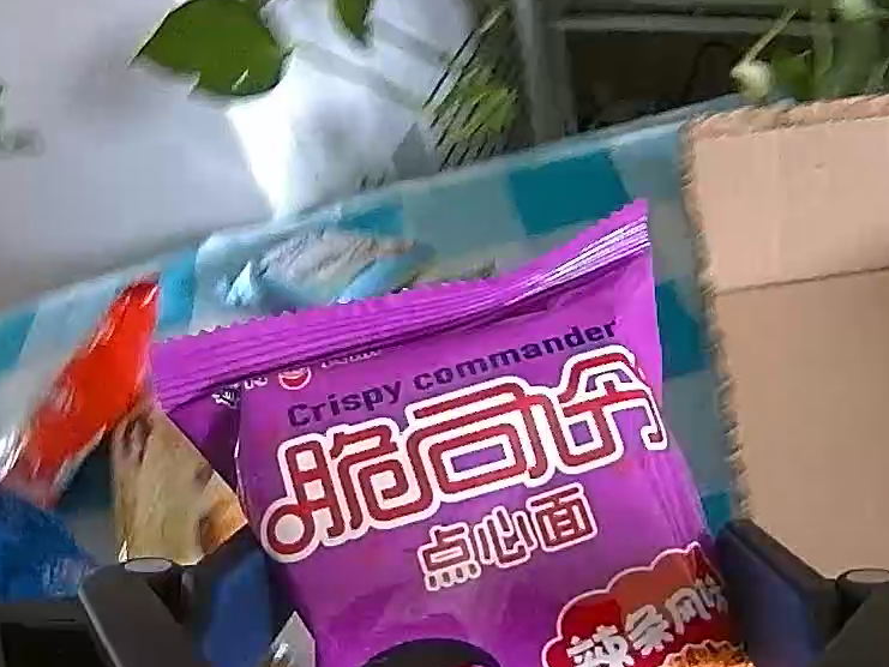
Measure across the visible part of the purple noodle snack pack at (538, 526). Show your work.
Real size ≈ 5.9 cm
Endpoints: (292, 600), (692, 480)
Apparent size = sqrt((692 - 292)^2 + (600 - 480)^2) = 418 px
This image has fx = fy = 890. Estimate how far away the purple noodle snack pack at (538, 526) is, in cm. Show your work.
Depth = focal length * real size / apparent size = 890 * 5.9 / 418 = 12.6 cm
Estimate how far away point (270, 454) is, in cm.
12.2
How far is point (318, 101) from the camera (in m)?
0.482
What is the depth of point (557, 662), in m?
0.112
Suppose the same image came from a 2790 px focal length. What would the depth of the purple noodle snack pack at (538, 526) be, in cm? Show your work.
Depth = focal length * real size / apparent size = 2790 * 5.9 / 418 = 39.4 cm
